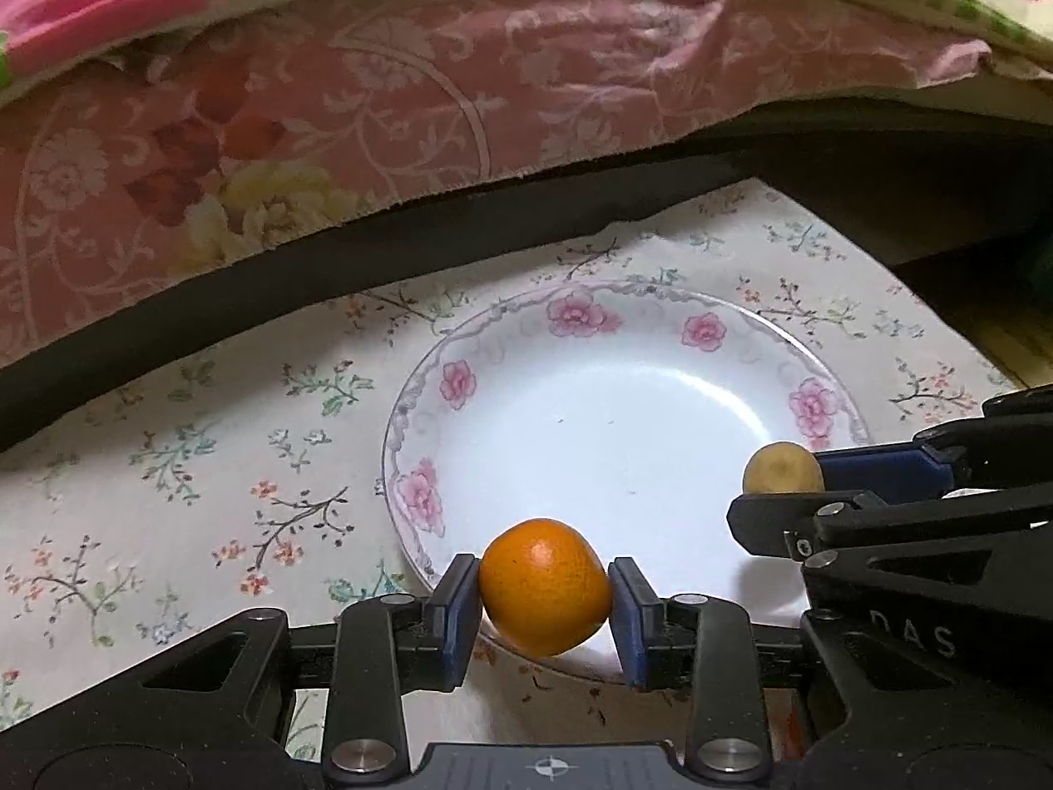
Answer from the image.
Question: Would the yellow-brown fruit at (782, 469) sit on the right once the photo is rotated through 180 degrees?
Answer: no

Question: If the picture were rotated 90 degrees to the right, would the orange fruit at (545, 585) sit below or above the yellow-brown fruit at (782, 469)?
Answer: above

